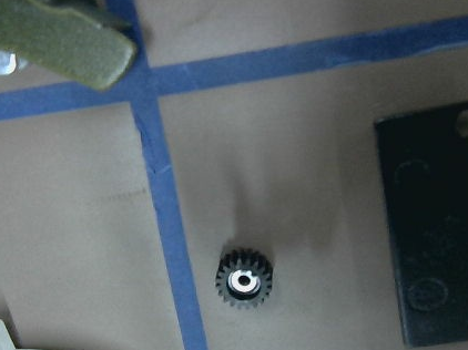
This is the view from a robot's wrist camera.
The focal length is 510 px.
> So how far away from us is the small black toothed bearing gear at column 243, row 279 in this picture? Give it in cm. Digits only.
19.8
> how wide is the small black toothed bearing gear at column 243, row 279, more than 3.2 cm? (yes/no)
no
